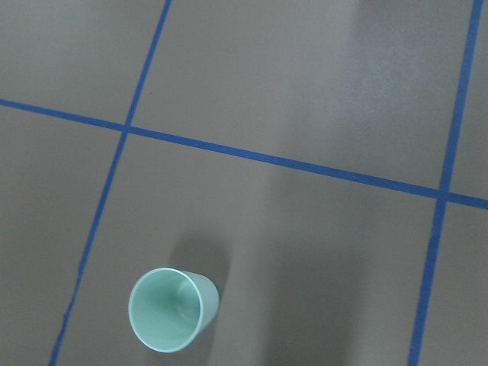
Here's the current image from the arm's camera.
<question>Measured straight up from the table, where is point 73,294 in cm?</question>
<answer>0.0 centimeters</answer>
